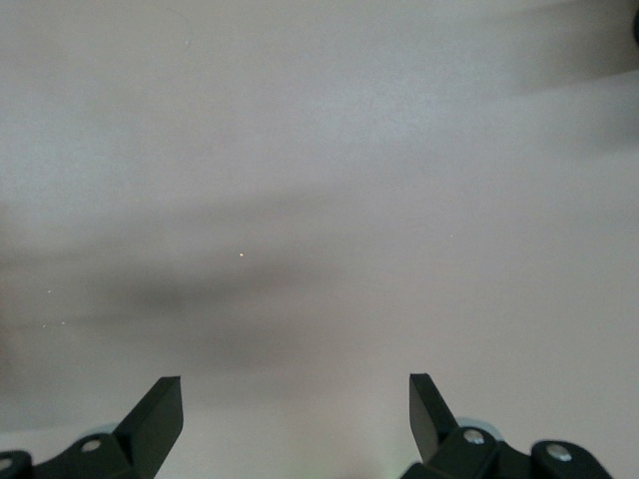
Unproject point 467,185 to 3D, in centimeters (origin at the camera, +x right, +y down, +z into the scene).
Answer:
(20.9, -8.0, 55.2)

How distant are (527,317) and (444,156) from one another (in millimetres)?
285

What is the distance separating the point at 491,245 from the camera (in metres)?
0.572

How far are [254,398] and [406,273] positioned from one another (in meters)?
0.326

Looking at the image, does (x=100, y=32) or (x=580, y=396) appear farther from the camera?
(x=580, y=396)

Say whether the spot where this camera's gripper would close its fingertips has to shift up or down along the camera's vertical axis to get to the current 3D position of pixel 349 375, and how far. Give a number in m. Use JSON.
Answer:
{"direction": "down", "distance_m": 0.159}

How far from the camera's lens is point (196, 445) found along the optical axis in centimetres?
66.4

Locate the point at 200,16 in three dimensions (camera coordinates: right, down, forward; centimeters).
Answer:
(-16.3, -30.0, 51.1)

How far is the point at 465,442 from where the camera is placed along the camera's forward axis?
104 millimetres

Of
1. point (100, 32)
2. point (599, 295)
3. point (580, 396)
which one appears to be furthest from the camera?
point (580, 396)

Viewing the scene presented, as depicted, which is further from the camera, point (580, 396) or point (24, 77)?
point (580, 396)

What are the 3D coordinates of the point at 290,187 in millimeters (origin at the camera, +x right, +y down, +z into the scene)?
(-46, -78, 559)

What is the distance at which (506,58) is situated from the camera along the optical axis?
514 millimetres

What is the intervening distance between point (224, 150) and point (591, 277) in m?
0.578

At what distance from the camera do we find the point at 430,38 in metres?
0.511

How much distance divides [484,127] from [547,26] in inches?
5.77

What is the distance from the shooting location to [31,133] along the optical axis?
54.9 centimetres

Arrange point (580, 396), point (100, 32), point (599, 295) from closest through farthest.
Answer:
1. point (100, 32)
2. point (599, 295)
3. point (580, 396)

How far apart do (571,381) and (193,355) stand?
61.4 cm

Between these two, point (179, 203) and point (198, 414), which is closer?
point (179, 203)

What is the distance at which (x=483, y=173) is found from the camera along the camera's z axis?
54.8 centimetres

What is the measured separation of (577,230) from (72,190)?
74.7cm

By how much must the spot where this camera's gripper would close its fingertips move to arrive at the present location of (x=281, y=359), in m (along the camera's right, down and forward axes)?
(-0.055, 0.132, 0.458)

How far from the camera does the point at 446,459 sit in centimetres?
9.5

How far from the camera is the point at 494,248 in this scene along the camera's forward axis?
0.572m

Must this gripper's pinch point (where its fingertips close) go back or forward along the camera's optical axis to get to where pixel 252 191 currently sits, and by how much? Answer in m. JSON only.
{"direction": "forward", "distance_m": 0.397}

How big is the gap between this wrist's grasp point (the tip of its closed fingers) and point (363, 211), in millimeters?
420
